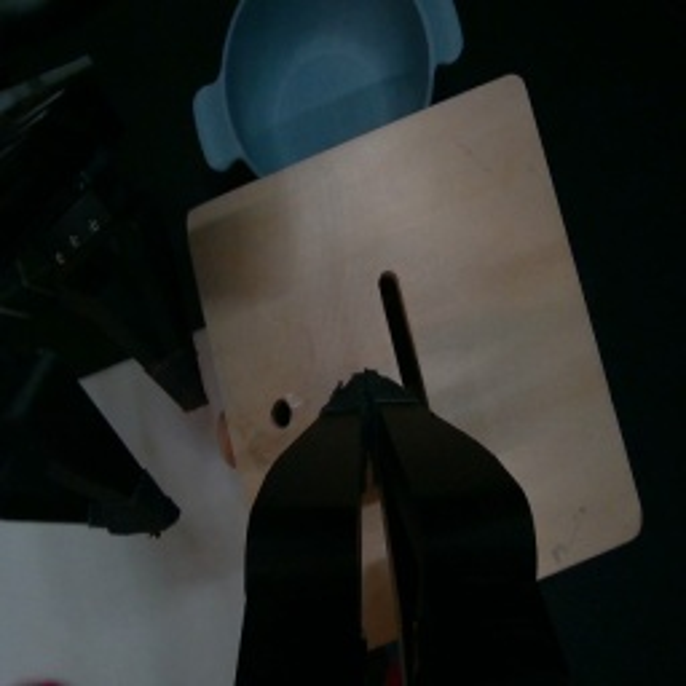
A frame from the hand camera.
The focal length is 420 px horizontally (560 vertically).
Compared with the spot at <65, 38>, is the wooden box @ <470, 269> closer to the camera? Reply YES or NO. YES
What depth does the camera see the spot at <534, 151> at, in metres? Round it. 0.18 m
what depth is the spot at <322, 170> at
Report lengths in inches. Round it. 7 in
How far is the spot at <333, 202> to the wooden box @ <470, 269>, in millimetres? 63 mm
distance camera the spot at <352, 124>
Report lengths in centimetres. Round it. 29 cm
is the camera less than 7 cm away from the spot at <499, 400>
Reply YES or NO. NO
